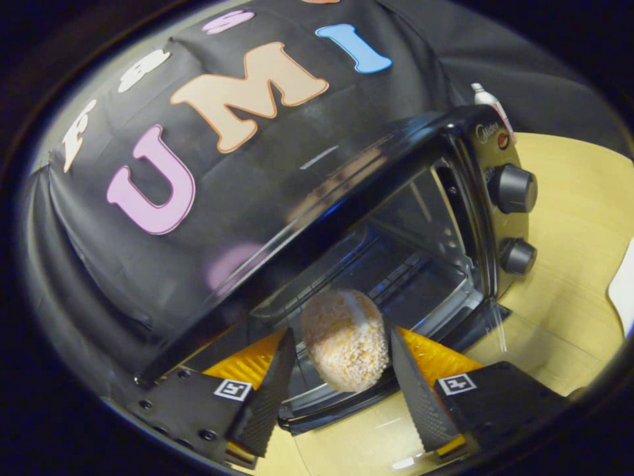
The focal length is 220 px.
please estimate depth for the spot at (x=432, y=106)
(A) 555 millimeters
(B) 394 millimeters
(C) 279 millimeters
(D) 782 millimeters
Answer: A
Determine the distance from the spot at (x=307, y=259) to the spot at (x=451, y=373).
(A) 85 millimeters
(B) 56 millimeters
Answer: A
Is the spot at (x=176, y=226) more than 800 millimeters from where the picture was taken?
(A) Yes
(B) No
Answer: B
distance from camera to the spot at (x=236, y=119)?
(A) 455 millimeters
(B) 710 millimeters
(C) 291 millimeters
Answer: A
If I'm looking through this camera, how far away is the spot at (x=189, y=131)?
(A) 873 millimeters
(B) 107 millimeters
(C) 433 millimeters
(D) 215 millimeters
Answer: C
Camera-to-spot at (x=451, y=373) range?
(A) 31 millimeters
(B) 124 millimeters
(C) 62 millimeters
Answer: C
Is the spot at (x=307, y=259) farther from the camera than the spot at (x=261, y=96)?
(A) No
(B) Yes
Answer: A
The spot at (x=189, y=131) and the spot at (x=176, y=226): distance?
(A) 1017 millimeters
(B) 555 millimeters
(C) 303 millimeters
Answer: C
